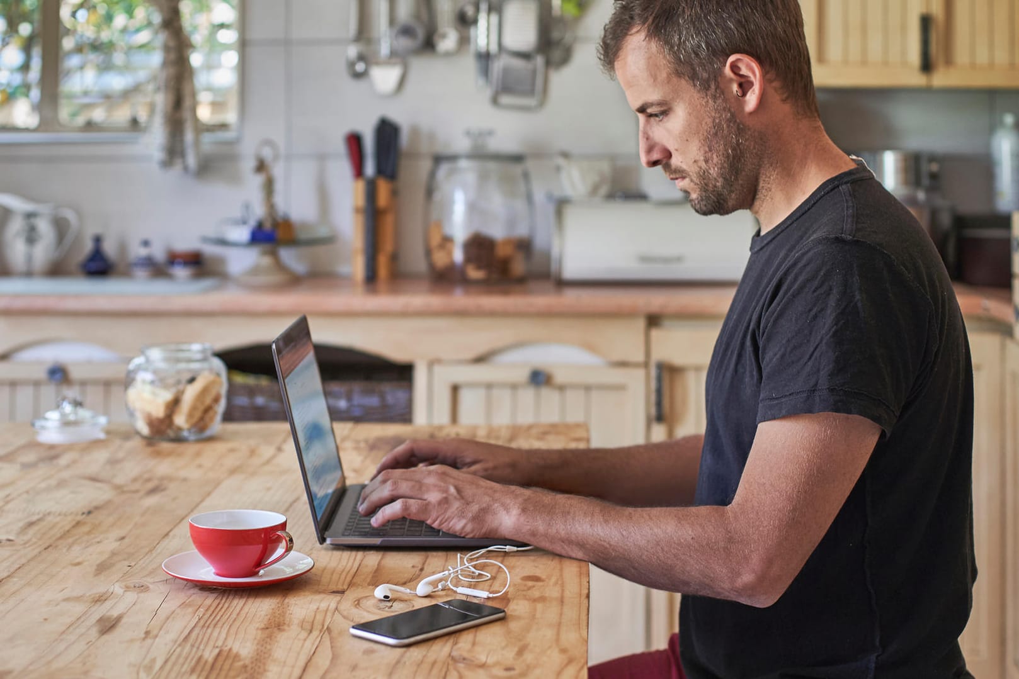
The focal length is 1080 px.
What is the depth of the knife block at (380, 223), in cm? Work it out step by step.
Edges: (376, 177), (376, 281)
Real size ≈ 29.6 cm
Size in pixels = 281 − 177 = 104 px
Distance from the camera = focal length × real size / size in pixels = 1080 × 29.6 / 104 = 307.4 cm
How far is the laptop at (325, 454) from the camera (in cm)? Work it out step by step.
Edges: (301, 316), (526, 547)
Real size ≈ 36.3 cm
Size in pixels = √((526 − 301)² + (547 − 316)²) = 322 px
Distance from the camera = focal length × real size / size in pixels = 1080 × 36.3 / 322 = 121.8 cm
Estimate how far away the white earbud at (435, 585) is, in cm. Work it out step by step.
Edges: (415, 590), (450, 575)
Real size ≈ 3.5 cm
Size in pixels = √((450 − 415)² + (590 − 575)²) = 38 px
Distance from the camera = focal length × real size / size in pixels = 1080 × 3.5 / 38 = 99.5 cm
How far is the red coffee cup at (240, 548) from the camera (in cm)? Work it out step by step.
Edges: (192, 542), (293, 542)
Real size ≈ 9.4 cm
Size in pixels = 293 − 192 = 101 px
Distance from the camera = focal length × real size / size in pixels = 1080 × 9.4 / 101 = 100.5 cm
